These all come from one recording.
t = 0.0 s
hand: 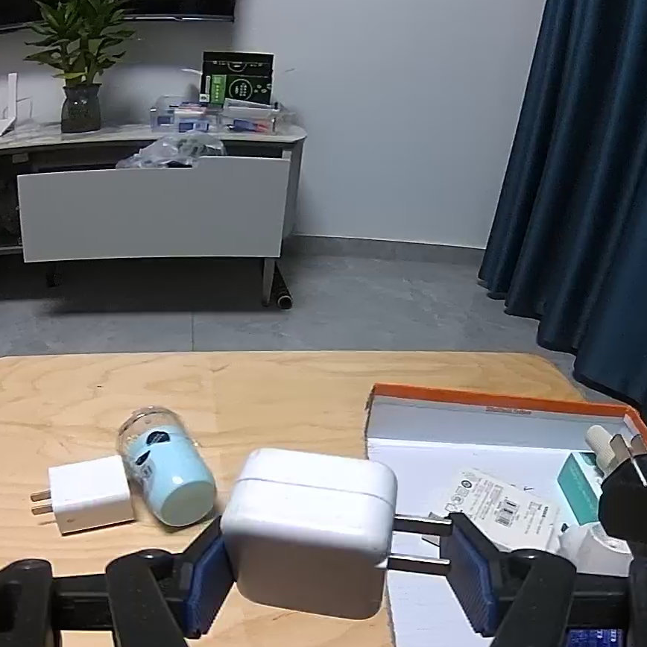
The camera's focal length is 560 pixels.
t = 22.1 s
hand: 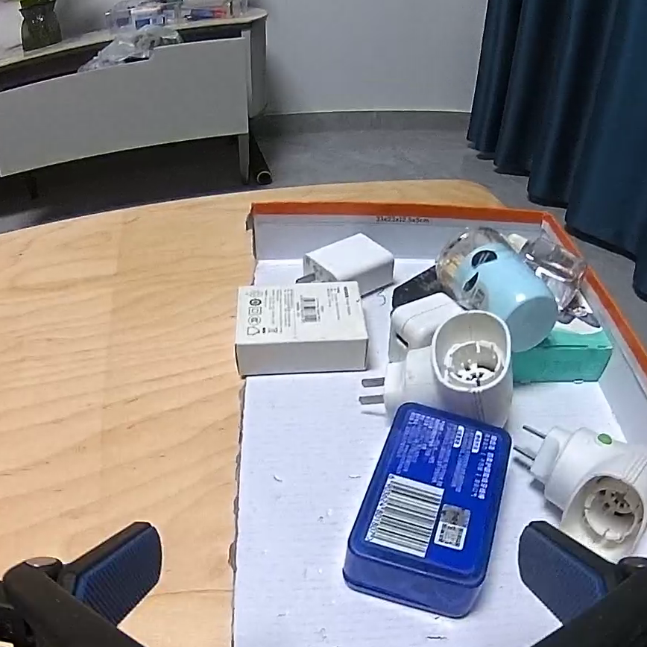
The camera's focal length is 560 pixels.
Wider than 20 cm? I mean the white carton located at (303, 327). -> Nope.
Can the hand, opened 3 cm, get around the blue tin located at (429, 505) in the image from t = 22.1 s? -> Nope.
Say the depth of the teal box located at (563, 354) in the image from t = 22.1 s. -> Around 30.8 cm.
